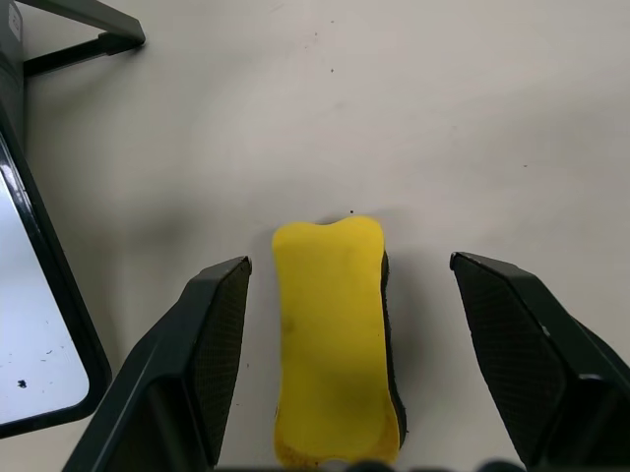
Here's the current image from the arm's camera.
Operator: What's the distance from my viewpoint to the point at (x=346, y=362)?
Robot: roughly 4.3 in
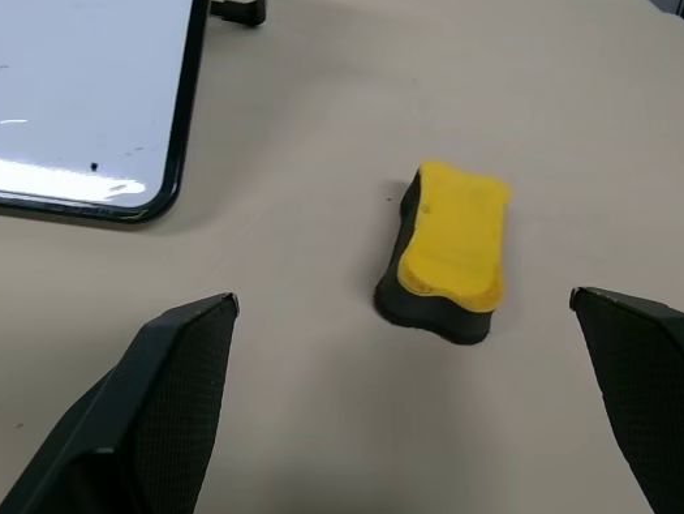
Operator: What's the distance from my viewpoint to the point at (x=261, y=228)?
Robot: roughly 7.0 in
